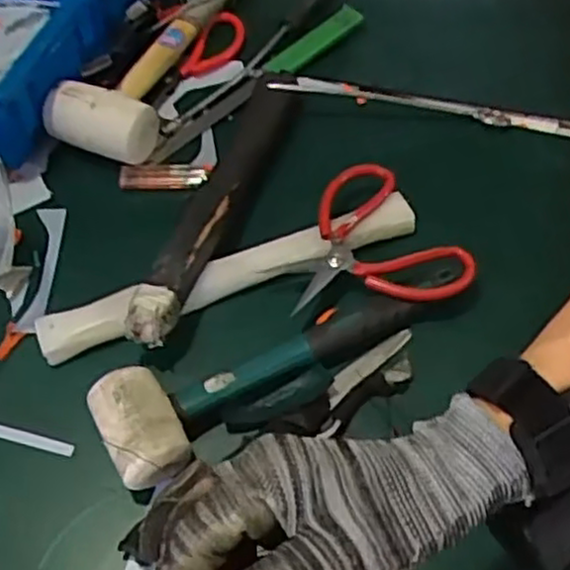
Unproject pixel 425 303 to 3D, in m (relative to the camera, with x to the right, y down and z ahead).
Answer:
(0.103, 0.013, 0.546)

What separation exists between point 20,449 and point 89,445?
0.047 meters

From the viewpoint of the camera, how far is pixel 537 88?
82.4 cm

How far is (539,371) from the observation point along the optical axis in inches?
11.80

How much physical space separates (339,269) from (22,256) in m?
0.251

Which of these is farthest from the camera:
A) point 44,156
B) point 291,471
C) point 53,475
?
point 44,156

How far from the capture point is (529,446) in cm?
29.4

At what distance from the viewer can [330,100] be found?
65.1cm

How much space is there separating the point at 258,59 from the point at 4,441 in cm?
40.8

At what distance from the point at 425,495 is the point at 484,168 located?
44.3 centimetres

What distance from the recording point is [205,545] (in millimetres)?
280

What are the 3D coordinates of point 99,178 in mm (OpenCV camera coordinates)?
(-157, -90, 634)

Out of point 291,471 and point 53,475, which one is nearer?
point 291,471

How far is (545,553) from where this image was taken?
1.042 ft

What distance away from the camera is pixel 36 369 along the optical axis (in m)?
0.538

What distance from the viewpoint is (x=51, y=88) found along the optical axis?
2.024 feet

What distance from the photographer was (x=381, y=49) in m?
0.739

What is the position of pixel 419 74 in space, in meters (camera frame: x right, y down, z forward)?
(0.141, -0.221, 0.777)

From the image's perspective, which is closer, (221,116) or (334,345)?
(334,345)

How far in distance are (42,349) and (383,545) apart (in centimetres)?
33.0

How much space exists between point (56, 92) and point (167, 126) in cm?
9.4

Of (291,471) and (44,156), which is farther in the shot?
(44,156)

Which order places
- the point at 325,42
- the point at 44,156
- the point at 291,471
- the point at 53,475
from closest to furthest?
the point at 291,471, the point at 53,475, the point at 44,156, the point at 325,42
